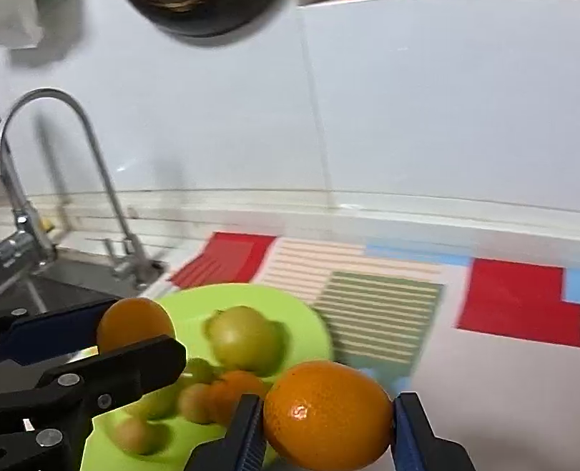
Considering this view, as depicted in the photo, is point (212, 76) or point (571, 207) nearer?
point (571, 207)

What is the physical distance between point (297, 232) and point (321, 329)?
0.166 metres

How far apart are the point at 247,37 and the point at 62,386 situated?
0.375 meters

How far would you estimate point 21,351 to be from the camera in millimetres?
148

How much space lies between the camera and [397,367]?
30.0cm

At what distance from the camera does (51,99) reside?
598 millimetres

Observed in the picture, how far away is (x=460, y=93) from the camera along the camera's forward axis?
0.333 metres

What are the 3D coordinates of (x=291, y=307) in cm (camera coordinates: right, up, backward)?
(0.1, -5.9, -35.8)

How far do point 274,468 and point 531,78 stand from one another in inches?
13.39

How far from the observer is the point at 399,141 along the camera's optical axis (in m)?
0.383

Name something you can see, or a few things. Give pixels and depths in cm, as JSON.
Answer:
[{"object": "dimpled skin", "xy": [328, 414], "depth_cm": 9.9}]

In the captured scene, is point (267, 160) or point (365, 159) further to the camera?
point (267, 160)

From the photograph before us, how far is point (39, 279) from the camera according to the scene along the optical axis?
618 mm

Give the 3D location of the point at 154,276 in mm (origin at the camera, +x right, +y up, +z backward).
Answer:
(-166, -48, -520)

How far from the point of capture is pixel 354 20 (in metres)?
0.344

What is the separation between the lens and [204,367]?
0.305m

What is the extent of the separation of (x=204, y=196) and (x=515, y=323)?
1.258ft

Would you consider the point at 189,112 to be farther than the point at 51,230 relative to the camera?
No
